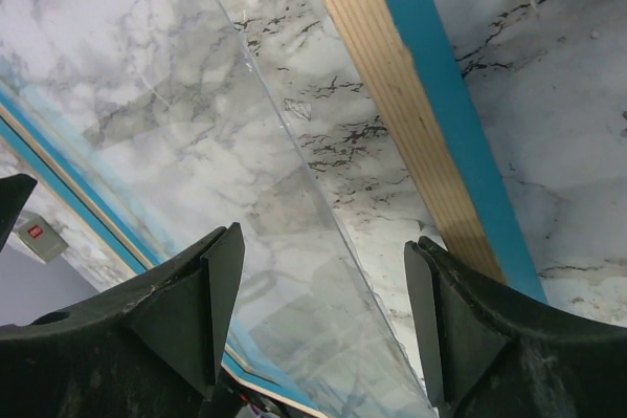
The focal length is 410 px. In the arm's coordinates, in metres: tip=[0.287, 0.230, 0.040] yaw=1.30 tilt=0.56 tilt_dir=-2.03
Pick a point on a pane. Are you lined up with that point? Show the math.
Pane: at (129, 74)
Where the gripper would land: (357, 203)
Offset right in the picture ≈ -0.120 m
Offset up in the picture ≈ 0.027 m
Picture right, in the arm's axes = (cos(yaw), sin(yaw)) = (cos(1.30), sin(1.30)) = (0.267, 0.964)
Picture up, in the arm's axes = (-sin(yaw), cos(yaw)) = (-0.964, 0.267)
Move = offset right × picture right + offset up × picture up = -0.120 × (0.267, 0.964) + 0.027 × (-0.964, 0.267) = (-0.058, -0.108) m
Target = tip + move = (0.287, 0.230) + (-0.058, -0.108) = (0.229, 0.122) m
Length of the move = √((-0.058)² + (-0.108)²) = 0.123 m
Lined up (within 0.02 m)? 0.123 ≥ 0.02, so no
